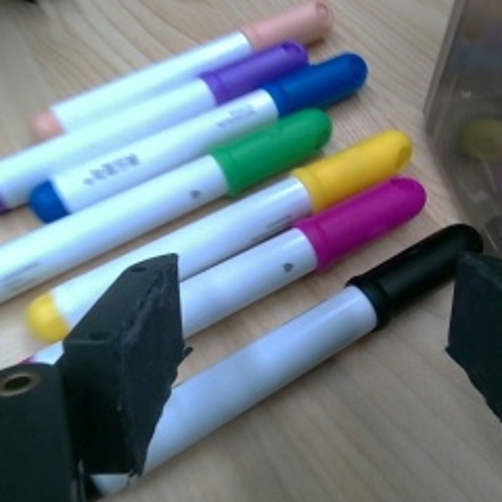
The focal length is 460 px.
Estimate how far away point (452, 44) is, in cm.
14.8
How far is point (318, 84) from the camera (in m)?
0.17
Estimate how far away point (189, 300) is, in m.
0.13
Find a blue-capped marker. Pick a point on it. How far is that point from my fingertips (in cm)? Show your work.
Where the fingertips would meet: at (313, 277), depth ≈ 11.2 cm
Blue-capped marker: at (325, 82), depth ≈ 17.6 cm
Ahead = object depth − fingertip depth = 17.6 − 11.2 = 6.4 cm
Right of the fingertips ≈ 1.0 cm
Down from the fingertips ≈ -7.2 cm
Straight-line distance = √(ahead² + right² + down²) = √(6.4² + 1.0² + (-7.2)²) = 9.7 cm
